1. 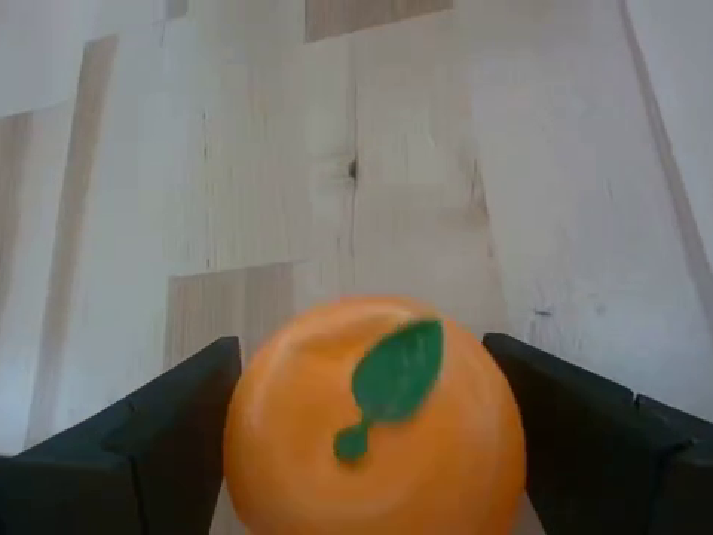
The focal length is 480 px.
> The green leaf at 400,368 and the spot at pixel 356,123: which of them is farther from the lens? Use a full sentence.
Between the spot at pixel 356,123 and the green leaf at 400,368, the one that lies farther from the camera is the spot at pixel 356,123.
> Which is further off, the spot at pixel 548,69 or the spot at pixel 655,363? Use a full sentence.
In this photo, of the spot at pixel 548,69 and the spot at pixel 655,363, the more distant one is the spot at pixel 548,69.
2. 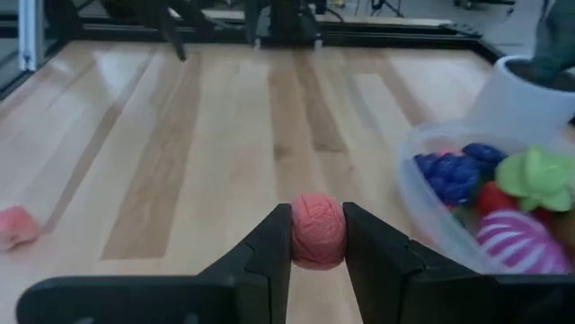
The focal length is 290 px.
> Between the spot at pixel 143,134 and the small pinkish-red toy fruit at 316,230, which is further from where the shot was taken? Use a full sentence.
Between the small pinkish-red toy fruit at 316,230 and the spot at pixel 143,134, the one lying at greater depth is the spot at pixel 143,134.
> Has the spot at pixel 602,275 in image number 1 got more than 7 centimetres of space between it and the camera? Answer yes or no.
yes
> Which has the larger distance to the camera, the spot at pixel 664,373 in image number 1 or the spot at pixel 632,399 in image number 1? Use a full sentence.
Between the spot at pixel 632,399 in image number 1 and the spot at pixel 664,373 in image number 1, the one that lies farther from the camera is the spot at pixel 664,373 in image number 1.
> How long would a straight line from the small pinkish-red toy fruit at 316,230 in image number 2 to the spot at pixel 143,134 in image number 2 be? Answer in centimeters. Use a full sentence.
Measured point to point, the small pinkish-red toy fruit at 316,230 in image number 2 and the spot at pixel 143,134 in image number 2 are 28 centimetres apart.
